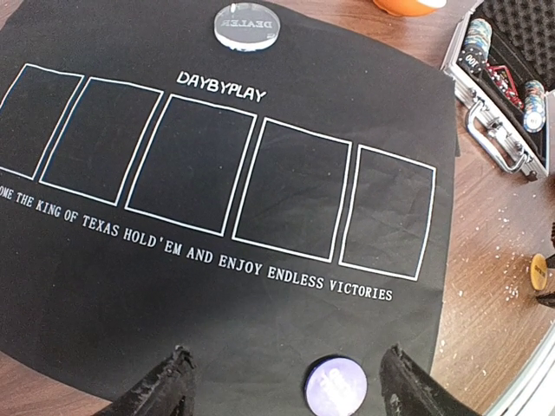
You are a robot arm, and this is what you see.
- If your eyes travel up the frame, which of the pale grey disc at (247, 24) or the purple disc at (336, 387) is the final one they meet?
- The pale grey disc.
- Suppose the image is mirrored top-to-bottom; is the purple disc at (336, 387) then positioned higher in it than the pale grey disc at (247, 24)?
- Yes.
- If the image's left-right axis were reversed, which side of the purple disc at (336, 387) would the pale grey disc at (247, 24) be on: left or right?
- Right.
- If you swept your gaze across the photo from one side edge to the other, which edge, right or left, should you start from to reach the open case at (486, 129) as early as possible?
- Right.
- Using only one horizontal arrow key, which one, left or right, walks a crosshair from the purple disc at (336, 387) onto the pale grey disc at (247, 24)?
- Left.
